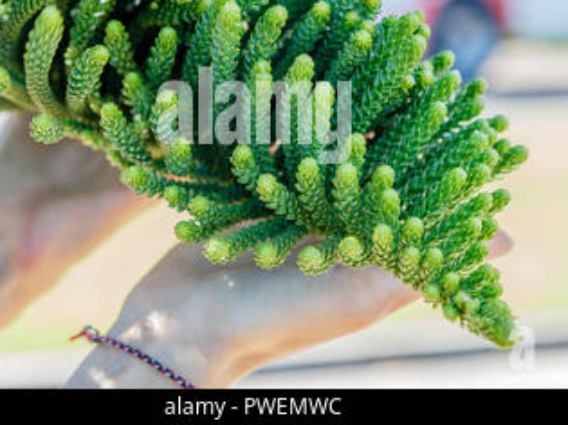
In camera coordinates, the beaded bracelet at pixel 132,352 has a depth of 22.7 inches.
